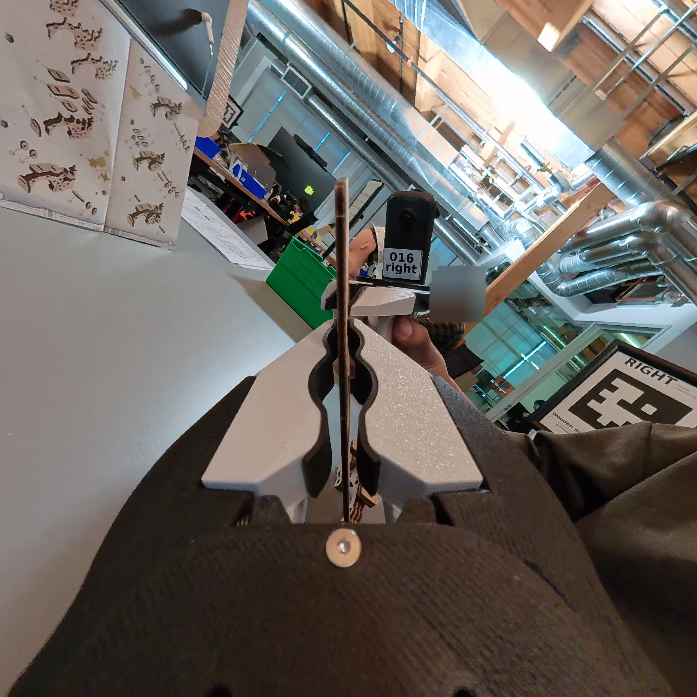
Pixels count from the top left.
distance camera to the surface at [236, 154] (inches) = 94
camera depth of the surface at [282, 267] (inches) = 22
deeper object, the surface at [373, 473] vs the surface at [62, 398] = surface at [62, 398]
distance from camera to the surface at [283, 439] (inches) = 3
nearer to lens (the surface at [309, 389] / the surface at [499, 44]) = surface at [309, 389]
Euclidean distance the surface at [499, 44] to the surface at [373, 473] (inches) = 126
